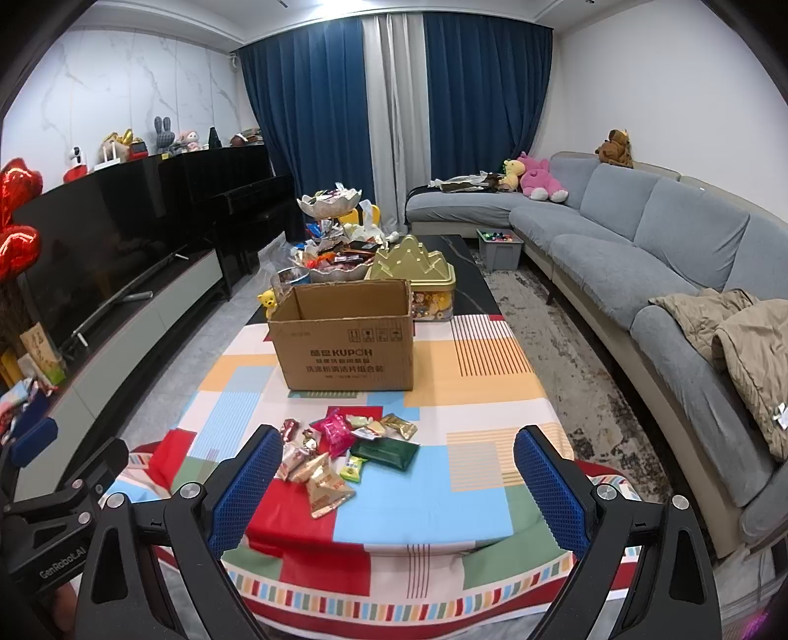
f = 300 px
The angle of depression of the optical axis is 31 deg.
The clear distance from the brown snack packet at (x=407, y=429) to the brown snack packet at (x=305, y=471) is 10.8 centimetres.
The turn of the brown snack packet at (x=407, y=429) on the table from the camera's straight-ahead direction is 53 deg.
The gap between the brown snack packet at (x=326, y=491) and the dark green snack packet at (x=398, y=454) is 4.0 centimetres.
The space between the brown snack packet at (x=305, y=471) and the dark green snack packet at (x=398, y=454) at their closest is 3.6 centimetres.
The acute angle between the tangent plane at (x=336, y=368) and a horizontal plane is 89 deg.
